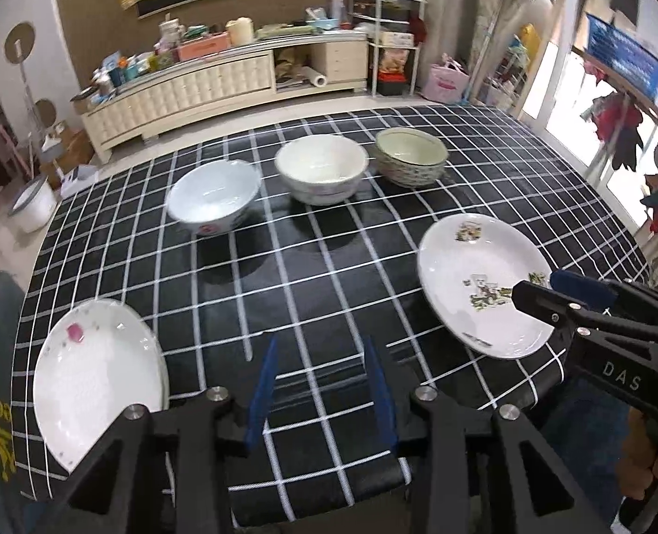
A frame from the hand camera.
Query: I wonder if pixel (262, 187) is further away from the camera than pixel (471, 80). Return a boolean.
Result: False
Query: I wonder if pixel (352, 56) is further away from the camera than pixel (196, 424). Return a boolean.
Result: True
Query: I wonder if pixel (517, 462) is further away from the camera than pixel (291, 255). Return a boolean.
Result: False
Query: distance between pixel (291, 255) and pixel (352, 56)? Tell me briefly.
Result: I get 165.4 cm.
